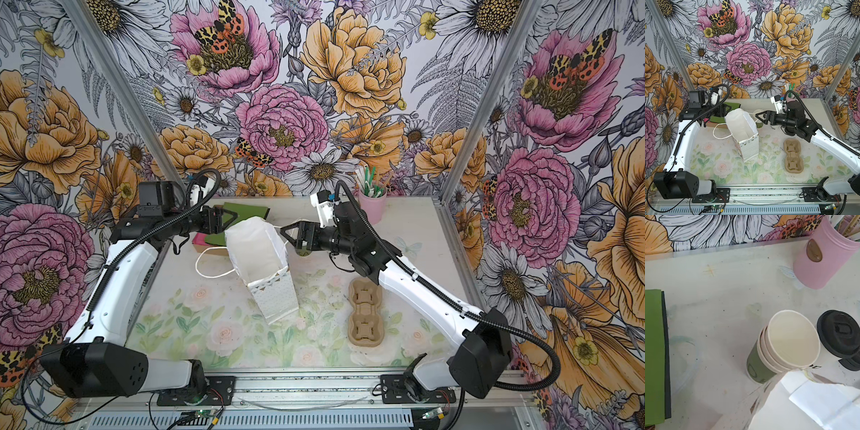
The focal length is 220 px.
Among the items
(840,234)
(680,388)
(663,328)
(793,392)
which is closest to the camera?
(793,392)

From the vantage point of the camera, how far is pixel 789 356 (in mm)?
328

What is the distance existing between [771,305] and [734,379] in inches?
7.77

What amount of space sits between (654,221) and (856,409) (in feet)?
1.548

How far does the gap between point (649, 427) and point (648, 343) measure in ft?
0.373

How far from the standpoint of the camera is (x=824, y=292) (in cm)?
63.1

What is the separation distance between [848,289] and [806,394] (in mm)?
559

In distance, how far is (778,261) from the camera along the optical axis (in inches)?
24.75

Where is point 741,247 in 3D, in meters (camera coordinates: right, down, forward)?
(-0.030, -0.188, 0.615)

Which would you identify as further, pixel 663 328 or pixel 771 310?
pixel 771 310

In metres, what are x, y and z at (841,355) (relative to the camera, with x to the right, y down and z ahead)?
(0.155, 0.055, 0.405)

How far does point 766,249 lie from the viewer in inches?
25.00

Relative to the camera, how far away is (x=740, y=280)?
0.549 metres

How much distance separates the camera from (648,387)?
0.313 meters

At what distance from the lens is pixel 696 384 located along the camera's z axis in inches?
15.76

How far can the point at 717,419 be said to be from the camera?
384 millimetres

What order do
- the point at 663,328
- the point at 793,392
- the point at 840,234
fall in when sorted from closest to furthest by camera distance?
the point at 793,392 < the point at 663,328 < the point at 840,234

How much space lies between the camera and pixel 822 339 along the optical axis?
40.6 cm

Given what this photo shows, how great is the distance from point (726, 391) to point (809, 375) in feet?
0.860

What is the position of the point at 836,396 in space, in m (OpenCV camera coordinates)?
(0.068, 0.057, 0.187)

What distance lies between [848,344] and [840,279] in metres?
0.333

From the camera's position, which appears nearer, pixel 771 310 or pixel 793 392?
pixel 793 392
